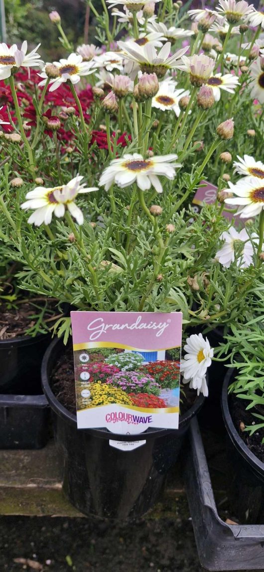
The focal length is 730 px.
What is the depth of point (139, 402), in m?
0.753
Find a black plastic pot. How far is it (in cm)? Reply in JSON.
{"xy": [107, 463], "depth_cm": 81.0}
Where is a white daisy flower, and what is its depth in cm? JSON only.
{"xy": [139, 171], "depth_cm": 61.6}
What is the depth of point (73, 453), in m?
0.827
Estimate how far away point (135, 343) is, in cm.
72.1
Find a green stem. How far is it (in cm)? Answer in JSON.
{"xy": [22, 128], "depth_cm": 75.6}
